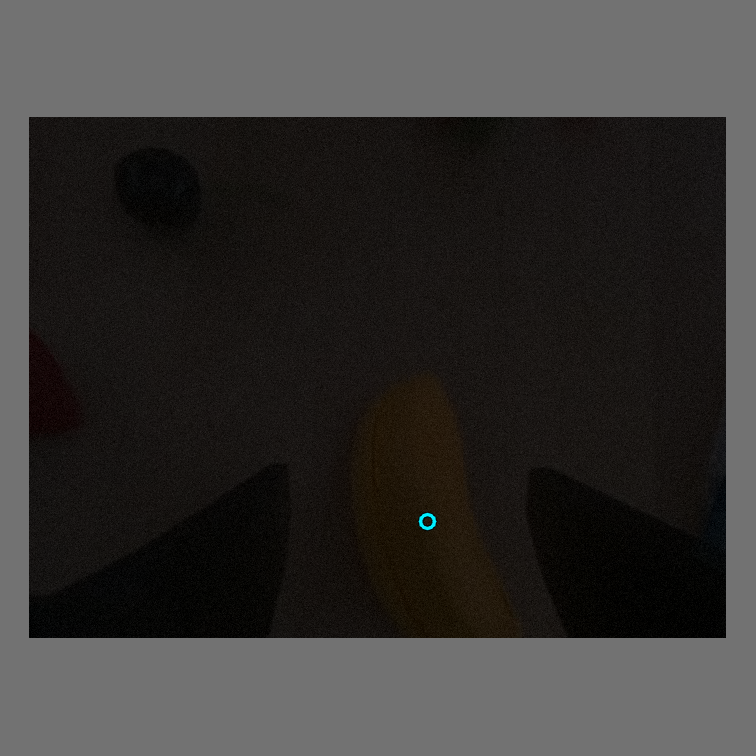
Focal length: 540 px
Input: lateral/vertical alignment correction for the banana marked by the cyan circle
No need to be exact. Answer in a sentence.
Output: Move the gripper 0.01 m right and 0.03 m down.
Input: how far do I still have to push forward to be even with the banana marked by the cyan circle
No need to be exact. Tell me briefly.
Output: Close to 0.04 m.
